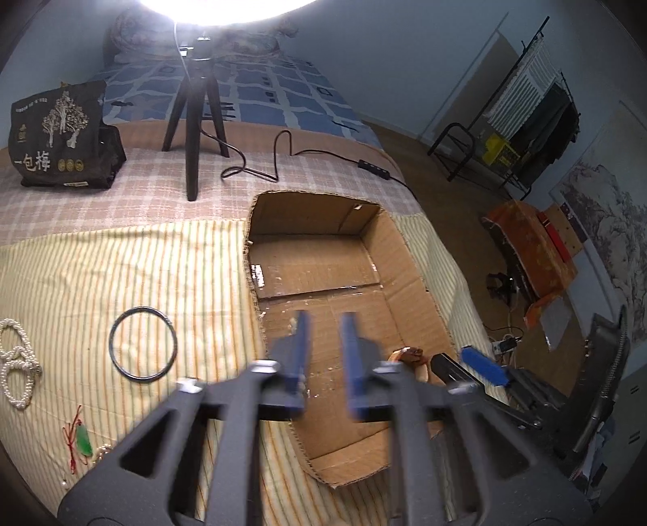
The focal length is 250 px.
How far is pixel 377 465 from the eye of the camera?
0.132 m

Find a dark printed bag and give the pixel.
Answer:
(60, 137)

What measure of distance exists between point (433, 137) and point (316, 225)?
2.131m

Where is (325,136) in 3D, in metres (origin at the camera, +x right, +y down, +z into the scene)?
(0.003, -0.257, 0.502)

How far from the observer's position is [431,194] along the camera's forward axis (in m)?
1.347

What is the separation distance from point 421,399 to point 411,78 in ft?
6.538

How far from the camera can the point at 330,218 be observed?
300 mm

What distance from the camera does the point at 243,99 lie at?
532 mm

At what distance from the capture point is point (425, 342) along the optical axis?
0.247m

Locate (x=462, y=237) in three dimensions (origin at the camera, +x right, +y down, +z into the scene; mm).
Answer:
(759, -95, 1217)

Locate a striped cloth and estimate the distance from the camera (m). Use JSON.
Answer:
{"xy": [121, 275], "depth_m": 0.189}

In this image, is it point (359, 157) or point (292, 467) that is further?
point (359, 157)

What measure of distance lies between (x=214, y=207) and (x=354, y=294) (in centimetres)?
20.1

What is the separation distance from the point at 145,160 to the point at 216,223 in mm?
178

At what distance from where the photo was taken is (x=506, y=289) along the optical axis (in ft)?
3.275

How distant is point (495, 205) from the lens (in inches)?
73.44

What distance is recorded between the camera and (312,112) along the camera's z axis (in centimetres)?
61.0

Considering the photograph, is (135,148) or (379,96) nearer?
(135,148)

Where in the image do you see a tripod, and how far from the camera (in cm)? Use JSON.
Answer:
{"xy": [194, 117], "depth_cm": 23.2}

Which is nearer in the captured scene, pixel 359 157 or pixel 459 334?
pixel 459 334
